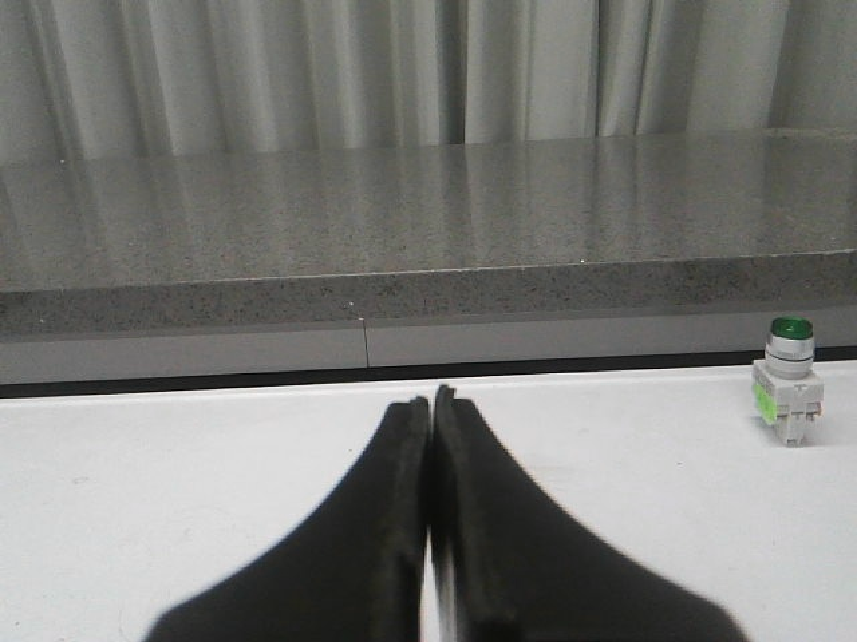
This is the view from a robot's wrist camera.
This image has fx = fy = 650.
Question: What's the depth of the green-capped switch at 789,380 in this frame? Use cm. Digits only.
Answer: 41.7

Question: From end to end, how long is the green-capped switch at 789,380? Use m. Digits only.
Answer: 0.084

